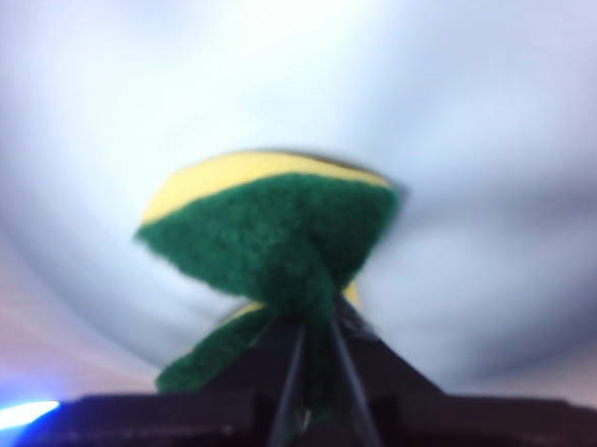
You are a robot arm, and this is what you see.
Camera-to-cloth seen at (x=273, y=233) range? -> 13.8 centimetres
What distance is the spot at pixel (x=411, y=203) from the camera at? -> 15.7 centimetres
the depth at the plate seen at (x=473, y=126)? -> 14.1 centimetres
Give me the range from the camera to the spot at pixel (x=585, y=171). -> 14.6 centimetres
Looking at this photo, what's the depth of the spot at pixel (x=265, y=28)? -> 12.9 centimetres
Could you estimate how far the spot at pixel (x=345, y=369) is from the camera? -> 9.0 centimetres
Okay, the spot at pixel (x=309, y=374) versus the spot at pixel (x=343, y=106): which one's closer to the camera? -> the spot at pixel (x=309, y=374)
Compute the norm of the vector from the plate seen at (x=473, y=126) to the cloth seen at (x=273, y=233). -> 7.0 centimetres
